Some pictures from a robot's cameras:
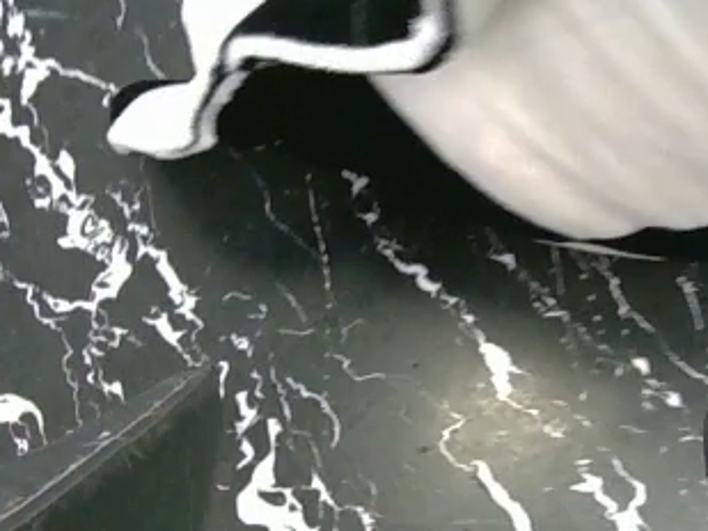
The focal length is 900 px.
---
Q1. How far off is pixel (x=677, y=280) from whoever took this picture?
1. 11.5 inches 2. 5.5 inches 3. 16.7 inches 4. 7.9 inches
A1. 3.

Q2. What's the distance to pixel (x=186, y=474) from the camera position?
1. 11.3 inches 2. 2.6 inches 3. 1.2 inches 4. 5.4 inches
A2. 4.

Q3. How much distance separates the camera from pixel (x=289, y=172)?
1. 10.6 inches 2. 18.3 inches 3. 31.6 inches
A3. 2.

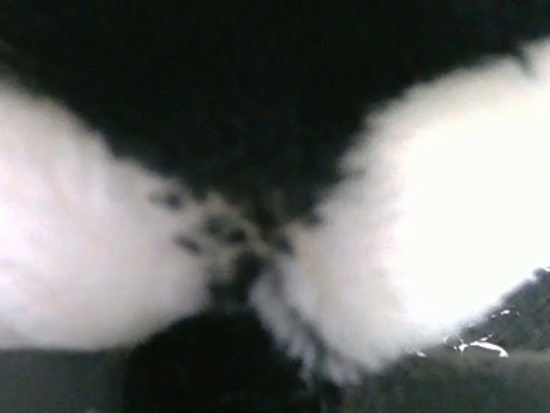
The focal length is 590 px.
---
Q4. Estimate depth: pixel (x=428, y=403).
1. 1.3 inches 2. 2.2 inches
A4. 1.

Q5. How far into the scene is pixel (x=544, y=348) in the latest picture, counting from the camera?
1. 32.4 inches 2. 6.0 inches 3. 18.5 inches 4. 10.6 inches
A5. 4.

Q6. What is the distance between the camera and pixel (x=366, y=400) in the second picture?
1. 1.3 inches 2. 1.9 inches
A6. 1.

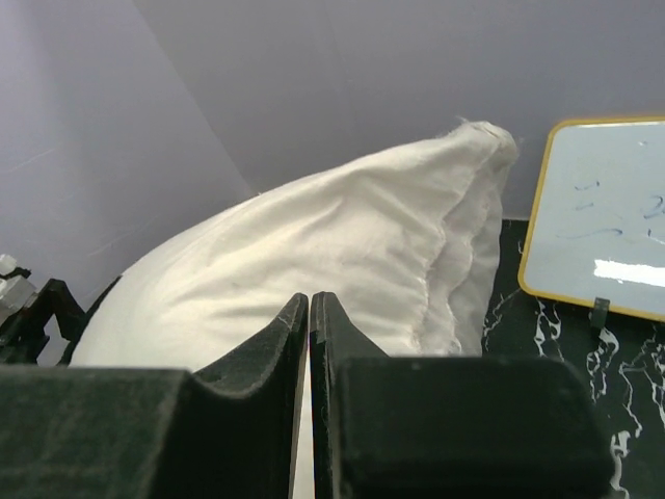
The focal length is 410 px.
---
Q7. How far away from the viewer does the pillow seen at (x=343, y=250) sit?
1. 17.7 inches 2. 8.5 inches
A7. 2.

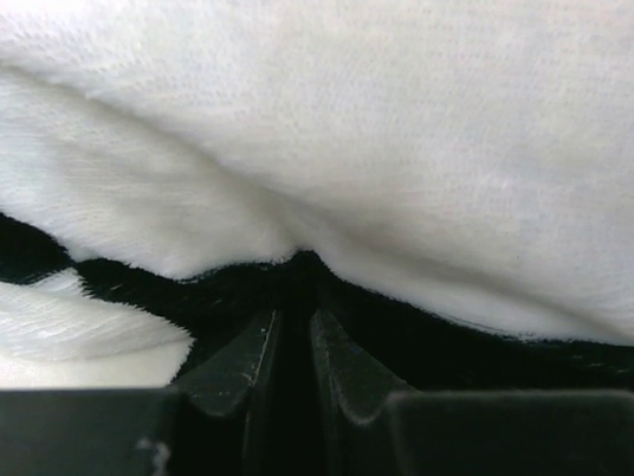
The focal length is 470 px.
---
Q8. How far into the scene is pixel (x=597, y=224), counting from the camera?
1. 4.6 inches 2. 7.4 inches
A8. 1.

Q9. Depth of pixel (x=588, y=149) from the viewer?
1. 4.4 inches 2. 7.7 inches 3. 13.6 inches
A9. 1.

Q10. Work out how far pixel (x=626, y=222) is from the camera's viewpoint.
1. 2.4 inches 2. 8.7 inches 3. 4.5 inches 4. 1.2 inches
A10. 3.

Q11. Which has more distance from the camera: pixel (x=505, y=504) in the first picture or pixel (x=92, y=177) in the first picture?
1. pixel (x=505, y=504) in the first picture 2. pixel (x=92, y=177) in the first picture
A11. 2.

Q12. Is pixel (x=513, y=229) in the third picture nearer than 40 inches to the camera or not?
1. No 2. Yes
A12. 2.

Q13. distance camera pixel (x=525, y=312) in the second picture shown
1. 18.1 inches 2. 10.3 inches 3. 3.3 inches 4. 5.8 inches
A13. 2.

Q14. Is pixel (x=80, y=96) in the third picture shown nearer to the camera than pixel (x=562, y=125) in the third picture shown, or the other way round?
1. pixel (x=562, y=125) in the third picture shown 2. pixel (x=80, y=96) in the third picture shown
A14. 1.

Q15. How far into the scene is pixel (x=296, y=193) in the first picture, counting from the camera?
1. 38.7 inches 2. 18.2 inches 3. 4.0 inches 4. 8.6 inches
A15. 2.

